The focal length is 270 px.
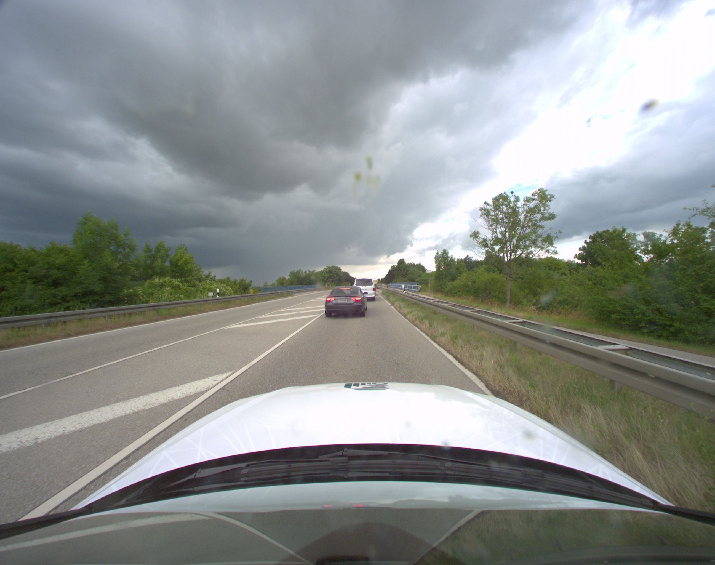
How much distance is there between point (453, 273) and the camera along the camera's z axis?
2729 cm

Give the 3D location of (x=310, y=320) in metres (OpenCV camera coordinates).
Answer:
(-2.17, 1.61, 11.13)

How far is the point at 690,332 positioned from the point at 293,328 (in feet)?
34.7

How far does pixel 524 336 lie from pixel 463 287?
63.1ft

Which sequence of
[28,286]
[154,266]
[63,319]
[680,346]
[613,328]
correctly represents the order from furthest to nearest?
[154,266], [28,286], [63,319], [613,328], [680,346]

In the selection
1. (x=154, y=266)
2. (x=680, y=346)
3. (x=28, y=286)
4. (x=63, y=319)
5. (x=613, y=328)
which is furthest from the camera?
(x=154, y=266)

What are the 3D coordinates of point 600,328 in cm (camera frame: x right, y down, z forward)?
(674, 133, 758)

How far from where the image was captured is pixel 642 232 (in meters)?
9.22

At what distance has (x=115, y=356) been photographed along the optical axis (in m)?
5.89

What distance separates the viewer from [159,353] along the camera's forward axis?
19.9ft

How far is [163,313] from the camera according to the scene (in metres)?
13.1

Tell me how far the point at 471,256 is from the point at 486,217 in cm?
6896

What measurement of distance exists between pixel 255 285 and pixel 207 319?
21.3m

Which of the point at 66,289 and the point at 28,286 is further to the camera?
the point at 66,289

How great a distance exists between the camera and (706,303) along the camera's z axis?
6014 mm

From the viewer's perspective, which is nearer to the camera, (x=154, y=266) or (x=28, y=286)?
(x=28, y=286)

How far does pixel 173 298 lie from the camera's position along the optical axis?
16.6m

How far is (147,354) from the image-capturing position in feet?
19.6

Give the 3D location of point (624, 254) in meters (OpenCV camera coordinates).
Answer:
(8.18, -0.81, 8.36)

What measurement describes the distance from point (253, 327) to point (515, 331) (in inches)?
324

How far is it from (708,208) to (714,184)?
1.71 metres

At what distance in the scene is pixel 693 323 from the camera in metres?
6.14

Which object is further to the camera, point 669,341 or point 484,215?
point 484,215
